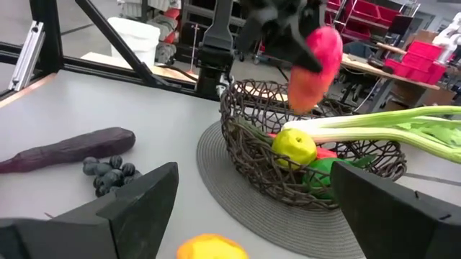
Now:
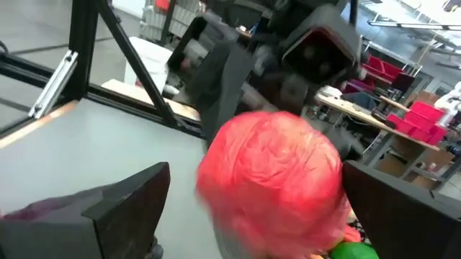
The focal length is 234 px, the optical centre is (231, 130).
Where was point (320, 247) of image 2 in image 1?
moved
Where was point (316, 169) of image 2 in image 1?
moved
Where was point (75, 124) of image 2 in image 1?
[55, 92]
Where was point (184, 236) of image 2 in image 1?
hidden
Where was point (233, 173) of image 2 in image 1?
moved
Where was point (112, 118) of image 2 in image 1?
[91, 84]
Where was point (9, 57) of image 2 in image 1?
out of view
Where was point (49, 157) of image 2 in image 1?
[34, 121]
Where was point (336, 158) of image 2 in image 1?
moved
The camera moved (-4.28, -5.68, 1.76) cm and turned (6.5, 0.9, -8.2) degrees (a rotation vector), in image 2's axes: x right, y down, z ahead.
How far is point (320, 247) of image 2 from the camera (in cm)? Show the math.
In image 1: it moved, so can't triangulate
Depth by eye: about 10.3 cm
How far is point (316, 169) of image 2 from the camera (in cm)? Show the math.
In image 1: it moved, so can't triangulate
Depth by eye: about 9.8 cm
